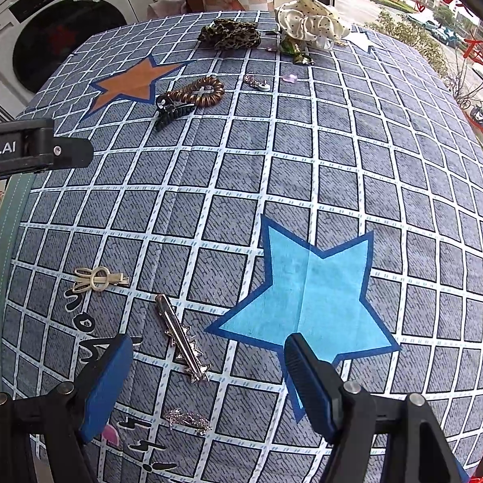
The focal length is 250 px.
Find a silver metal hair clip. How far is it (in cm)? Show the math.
Position in the image: (188, 354)
Edge pixels: (160, 294), (200, 380)
Apparent size = √((200 - 160)² + (380 - 294)²) = 95 px
Real size ≈ 6.3 cm
Depth = focal length · real size / apparent size = 250 · 6.3 / 95 = 16.6 cm
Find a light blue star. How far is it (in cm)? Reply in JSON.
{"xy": [311, 292], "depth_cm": 15.5}
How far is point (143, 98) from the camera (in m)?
0.234
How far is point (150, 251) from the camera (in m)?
0.182
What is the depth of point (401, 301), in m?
0.140
